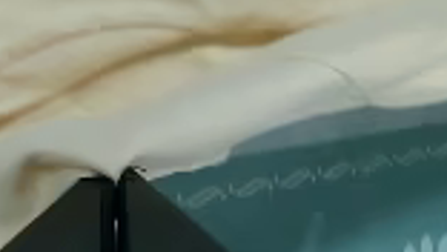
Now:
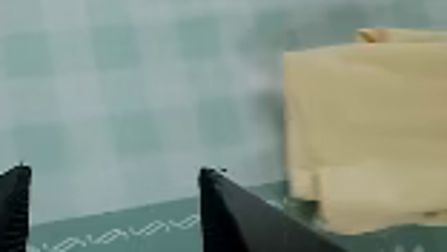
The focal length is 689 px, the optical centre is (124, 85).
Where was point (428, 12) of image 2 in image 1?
out of view
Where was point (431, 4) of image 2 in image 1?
out of view
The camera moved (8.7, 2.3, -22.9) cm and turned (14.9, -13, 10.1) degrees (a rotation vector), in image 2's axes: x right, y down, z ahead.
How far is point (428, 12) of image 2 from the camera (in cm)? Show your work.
Same point in image 1: out of view, so can't triangulate
Estimated depth ≈ 69.4 cm
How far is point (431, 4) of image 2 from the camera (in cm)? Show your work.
Same point in image 1: out of view, so can't triangulate
Estimated depth ≈ 69.9 cm
